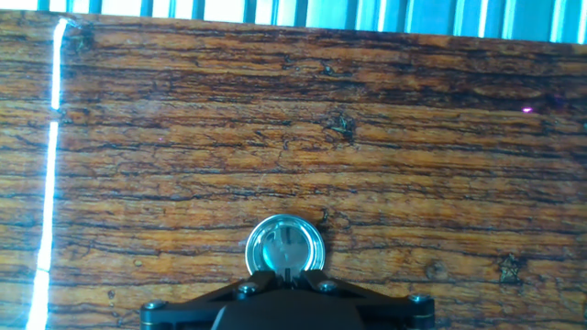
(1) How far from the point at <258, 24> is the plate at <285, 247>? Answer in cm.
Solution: 17.8 cm.
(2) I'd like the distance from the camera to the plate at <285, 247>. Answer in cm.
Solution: 33.1 cm.
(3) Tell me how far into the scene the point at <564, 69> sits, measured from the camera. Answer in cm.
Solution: 33.3 cm.
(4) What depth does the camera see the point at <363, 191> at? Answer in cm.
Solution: 33.5 cm.
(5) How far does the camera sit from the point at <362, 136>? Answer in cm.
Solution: 33.4 cm.
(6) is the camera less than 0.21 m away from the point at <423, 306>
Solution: Yes.
